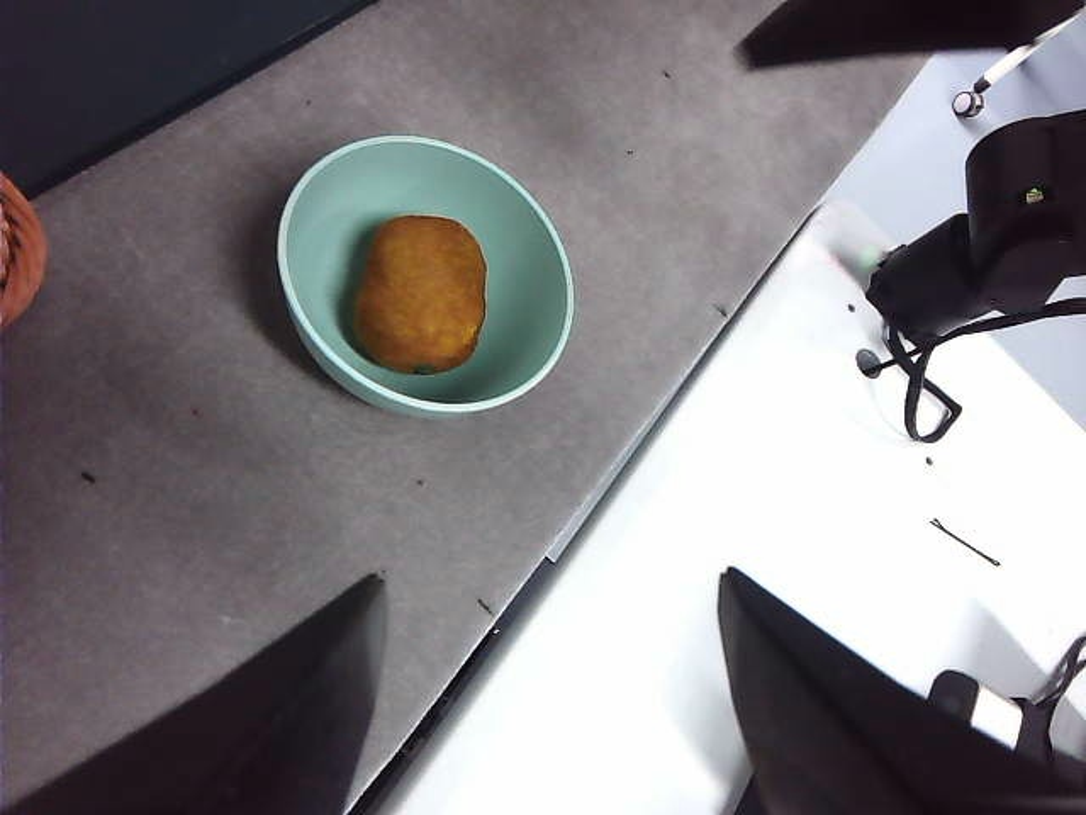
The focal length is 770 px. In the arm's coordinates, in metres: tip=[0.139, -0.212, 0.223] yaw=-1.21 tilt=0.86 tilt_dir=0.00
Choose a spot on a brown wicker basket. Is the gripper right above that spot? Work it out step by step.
Brown wicker basket: pixel (21, 228)
Spot straight below the gripper: (357, 691)
Gap right in the image ≈ -0.127 m
Gap up in the image ≈ 0.125 m
Image right, in the arm's axes = (cos(yaw), sin(yaw)) = (cos(-1.21), sin(-1.21)) = (0.353, -0.936)
Image up, in the arm's axes = (-sin(yaw), cos(yaw)) = (0.936, 0.353)
Move = gap right × image right + gap up × image up = -0.127 × (0.353, -0.936) + 0.125 × (0.936, 0.353) = (0.072, 0.163) m
New position = tip + move = (0.139, -0.212) + (0.072, 0.163) = (0.211, -0.049) m
Distance to move = √(0.072² + 0.163²) = 0.178 m
Lined up (within 0.02 m)? 0.178 ≥ 0.02, so no
